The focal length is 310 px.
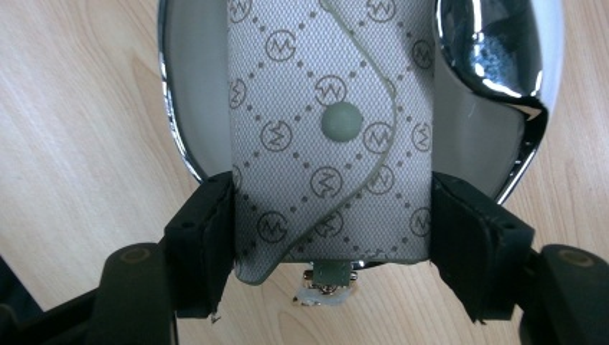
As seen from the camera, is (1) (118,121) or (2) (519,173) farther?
(1) (118,121)

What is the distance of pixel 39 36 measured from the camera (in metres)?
0.17

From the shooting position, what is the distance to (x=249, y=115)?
0.08 m

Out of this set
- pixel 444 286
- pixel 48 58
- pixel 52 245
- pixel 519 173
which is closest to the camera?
pixel 519 173

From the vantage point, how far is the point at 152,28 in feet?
0.56

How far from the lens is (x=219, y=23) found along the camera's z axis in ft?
0.39

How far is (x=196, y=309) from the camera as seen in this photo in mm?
72

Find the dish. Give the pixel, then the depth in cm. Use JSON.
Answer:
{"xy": [171, 108], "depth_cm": 11.8}

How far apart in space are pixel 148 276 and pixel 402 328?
0.22m

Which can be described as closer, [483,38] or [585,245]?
[483,38]

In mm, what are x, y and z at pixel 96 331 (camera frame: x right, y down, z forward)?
(-32, 24, 48)

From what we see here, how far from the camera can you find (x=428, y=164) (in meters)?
0.09

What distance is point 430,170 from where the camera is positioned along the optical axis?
0.280ft

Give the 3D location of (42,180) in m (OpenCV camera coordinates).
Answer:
(-0.154, 0.005, 0.183)

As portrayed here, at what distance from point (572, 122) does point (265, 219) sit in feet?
0.76

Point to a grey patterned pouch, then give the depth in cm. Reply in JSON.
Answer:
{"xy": [323, 135], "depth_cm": 8.1}

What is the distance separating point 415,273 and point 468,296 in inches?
6.18

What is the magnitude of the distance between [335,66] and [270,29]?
1.9cm

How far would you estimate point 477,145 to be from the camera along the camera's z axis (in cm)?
10.1
